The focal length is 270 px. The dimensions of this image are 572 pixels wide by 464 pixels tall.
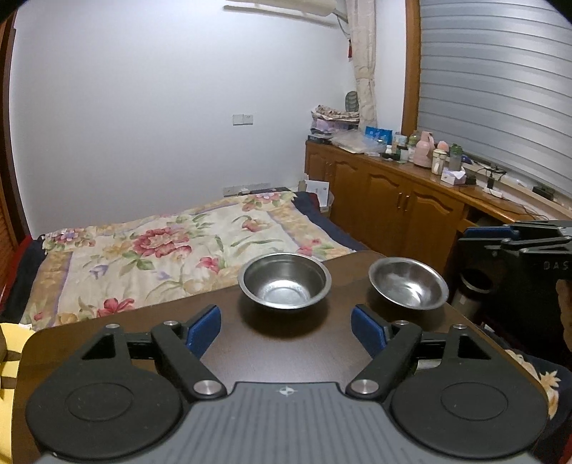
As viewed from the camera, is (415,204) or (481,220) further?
(415,204)

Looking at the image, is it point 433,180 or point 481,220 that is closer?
point 481,220

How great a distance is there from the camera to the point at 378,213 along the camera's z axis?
5.534ft

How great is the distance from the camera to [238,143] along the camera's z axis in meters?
2.022

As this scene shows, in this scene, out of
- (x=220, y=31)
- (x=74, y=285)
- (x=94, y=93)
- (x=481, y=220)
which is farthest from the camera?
(x=220, y=31)

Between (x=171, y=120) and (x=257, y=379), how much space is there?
197.0 cm

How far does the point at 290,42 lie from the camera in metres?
1.742

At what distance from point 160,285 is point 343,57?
2.433m

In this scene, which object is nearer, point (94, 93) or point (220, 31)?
point (94, 93)

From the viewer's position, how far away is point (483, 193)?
3.843ft

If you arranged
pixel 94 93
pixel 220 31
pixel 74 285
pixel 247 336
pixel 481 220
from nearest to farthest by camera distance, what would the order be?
1. pixel 247 336
2. pixel 74 285
3. pixel 481 220
4. pixel 94 93
5. pixel 220 31

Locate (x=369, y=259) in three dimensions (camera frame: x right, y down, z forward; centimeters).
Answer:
(16.0, 2.1, 50.6)

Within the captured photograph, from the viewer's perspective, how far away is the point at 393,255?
1.634 meters

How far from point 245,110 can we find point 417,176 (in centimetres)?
139.8

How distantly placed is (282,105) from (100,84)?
4.885 feet

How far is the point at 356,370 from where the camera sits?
0.292m

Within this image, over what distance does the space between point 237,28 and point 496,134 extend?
1.991 m

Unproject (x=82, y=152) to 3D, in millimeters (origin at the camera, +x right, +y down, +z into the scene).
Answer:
(-1506, -703, 1431)

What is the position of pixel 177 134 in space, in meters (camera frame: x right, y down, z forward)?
(-0.830, -0.860, 1.754)

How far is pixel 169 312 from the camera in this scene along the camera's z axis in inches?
14.10

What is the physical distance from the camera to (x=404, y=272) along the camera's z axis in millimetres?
435

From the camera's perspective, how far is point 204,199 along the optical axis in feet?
6.947

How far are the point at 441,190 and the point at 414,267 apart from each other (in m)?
1.031
